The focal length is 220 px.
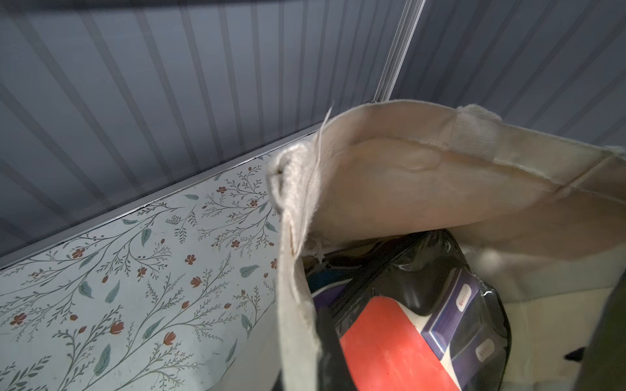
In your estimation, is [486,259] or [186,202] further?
[186,202]

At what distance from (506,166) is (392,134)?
0.300ft

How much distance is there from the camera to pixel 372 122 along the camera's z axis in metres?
0.14

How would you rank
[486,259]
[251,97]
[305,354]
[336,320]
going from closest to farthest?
[305,354] < [336,320] < [486,259] < [251,97]

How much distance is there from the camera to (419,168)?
17.3 centimetres

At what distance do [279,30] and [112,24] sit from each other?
0.822ft

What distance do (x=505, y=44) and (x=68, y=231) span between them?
95.4cm

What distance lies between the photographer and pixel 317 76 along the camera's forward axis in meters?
0.54

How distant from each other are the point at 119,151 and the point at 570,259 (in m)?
0.59

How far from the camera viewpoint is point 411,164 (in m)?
0.17

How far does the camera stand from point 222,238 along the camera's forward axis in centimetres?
40.2

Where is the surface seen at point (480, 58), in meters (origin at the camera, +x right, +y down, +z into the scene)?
(0.421, -0.322, 0.549)

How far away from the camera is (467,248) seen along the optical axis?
259mm

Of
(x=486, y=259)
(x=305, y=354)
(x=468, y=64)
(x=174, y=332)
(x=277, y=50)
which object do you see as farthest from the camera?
(x=468, y=64)

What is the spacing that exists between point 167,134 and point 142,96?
7.2 centimetres

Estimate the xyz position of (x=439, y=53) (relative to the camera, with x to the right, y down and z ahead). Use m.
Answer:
(0.354, -0.369, 0.609)

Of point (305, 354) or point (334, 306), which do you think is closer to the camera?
point (305, 354)

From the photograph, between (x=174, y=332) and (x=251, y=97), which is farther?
(x=251, y=97)

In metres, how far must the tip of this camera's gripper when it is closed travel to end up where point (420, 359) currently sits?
0.15

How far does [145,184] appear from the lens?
43.3 centimetres

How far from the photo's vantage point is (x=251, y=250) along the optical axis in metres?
0.40

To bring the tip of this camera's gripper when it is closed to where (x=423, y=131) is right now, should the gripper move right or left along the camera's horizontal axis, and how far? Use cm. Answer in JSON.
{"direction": "right", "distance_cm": 8.0}

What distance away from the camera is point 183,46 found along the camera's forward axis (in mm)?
336

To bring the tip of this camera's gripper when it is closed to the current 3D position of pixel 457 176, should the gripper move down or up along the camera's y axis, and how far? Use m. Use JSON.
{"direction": "up", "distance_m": 0.065}

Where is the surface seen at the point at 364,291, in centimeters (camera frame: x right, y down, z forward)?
(4.5, 7.9, 19.2)

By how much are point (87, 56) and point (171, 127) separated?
0.13 meters

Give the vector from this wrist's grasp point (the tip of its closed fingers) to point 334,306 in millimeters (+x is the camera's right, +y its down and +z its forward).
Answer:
(17, 33, 79)
